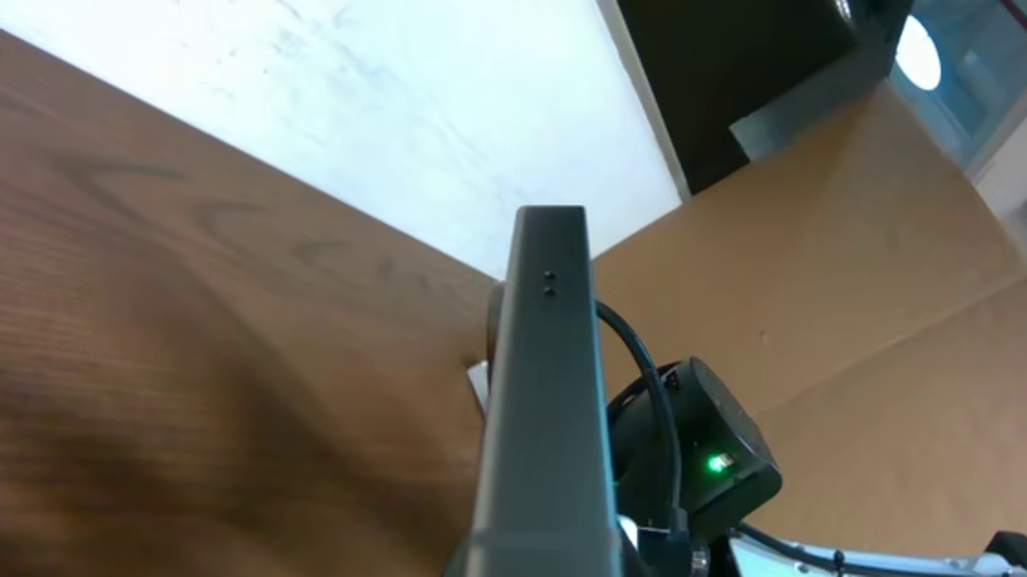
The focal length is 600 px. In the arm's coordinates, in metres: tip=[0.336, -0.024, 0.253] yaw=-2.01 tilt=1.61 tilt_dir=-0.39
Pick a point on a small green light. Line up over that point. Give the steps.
Small green light: at (720, 460)
Where the gripper would land: below the image
Offset right in the image: about 0.097 m
Offset up in the image: about 0.127 m
Image right, in the arm's axes = (cos(yaw), sin(yaw)) = (cos(-2.01), sin(-2.01)) = (-0.425, -0.905)
Image up, in the arm's axes = (-sin(yaw), cos(yaw)) = (0.905, -0.425)
Move = offset right * image right + offset up * image up = 0.097 * (-0.425, -0.905) + 0.127 * (0.905, -0.425) = (0.074, -0.142) m
Target = tip + move = (0.336, -0.024) + (0.074, -0.142) = (0.410, -0.166) m
Length of the move = sqrt(0.074^2 + (-0.142)^2) = 0.160 m
Already lined up (within 0.02 m)? 0.160 >= 0.02, so no
